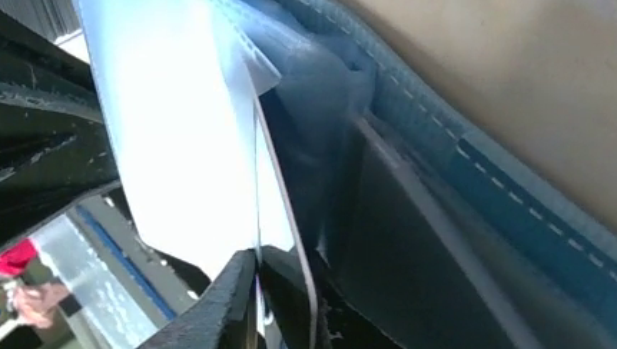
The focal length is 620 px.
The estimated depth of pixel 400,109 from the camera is 9.4 centimetres.
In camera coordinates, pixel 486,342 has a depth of 9.9 centimetres.
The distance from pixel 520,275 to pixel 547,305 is 0.6 centimetres.
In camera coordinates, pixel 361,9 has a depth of 9.4 centimetres.
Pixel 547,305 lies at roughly 8.9 centimetres from the camera.
